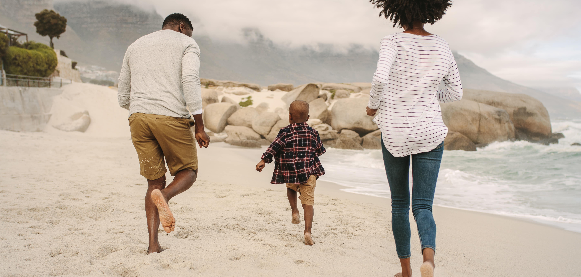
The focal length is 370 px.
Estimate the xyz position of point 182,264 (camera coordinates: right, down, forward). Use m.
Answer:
(-0.72, 0.84, 2.50)

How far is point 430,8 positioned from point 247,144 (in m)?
12.3

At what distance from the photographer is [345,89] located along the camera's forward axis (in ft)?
81.4

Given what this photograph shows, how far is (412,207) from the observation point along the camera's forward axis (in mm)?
2262

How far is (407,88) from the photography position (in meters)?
2.22

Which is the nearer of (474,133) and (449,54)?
(449,54)

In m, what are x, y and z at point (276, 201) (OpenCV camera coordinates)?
(-0.18, 0.85, 4.96)

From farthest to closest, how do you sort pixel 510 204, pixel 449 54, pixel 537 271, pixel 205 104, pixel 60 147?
1. pixel 205 104
2. pixel 60 147
3. pixel 510 204
4. pixel 537 271
5. pixel 449 54

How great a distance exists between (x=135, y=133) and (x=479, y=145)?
1621 cm

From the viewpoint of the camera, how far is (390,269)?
272cm

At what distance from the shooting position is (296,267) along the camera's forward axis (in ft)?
8.57

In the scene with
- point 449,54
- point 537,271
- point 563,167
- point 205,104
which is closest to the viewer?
point 449,54

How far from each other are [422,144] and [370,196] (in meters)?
4.31

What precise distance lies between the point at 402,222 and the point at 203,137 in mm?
1463

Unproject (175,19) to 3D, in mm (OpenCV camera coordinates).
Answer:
(-888, -922, 2902)

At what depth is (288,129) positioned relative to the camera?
3.52 metres

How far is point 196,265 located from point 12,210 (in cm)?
228

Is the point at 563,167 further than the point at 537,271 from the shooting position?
Yes

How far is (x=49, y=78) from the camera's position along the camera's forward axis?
64.5 ft

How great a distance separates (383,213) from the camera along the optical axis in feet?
15.8

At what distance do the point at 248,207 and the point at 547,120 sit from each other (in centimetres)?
1877

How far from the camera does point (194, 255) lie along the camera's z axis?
8.80 feet

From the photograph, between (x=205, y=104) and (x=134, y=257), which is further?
(x=205, y=104)
